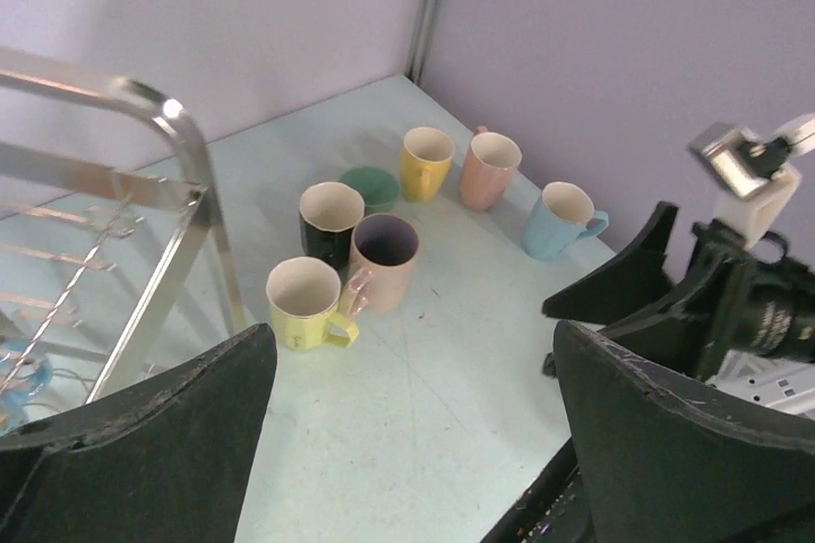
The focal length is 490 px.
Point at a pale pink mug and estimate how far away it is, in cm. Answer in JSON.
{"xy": [492, 161], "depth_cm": 78.1}
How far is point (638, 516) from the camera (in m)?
0.09
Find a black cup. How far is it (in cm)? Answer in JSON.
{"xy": [332, 203], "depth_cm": 64.8}
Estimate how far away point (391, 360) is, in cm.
64.3
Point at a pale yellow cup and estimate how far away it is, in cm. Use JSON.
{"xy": [429, 144], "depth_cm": 76.8}
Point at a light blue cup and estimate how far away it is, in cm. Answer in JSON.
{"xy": [563, 214], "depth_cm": 74.4}
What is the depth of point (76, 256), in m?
0.64
